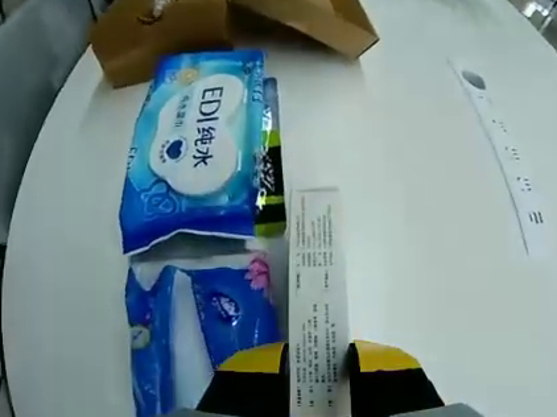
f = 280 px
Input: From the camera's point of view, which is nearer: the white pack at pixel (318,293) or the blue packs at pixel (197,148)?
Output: The white pack is closest.
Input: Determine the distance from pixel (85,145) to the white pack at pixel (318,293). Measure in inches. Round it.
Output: Just about 11 inches.
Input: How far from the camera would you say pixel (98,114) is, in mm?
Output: 263 millimetres or so.
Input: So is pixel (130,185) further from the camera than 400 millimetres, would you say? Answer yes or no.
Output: no
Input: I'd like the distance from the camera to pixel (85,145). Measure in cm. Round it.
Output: Depth: 25 centimetres.
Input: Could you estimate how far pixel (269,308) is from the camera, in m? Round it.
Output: Pixel (269,308) sits about 0.14 metres away.
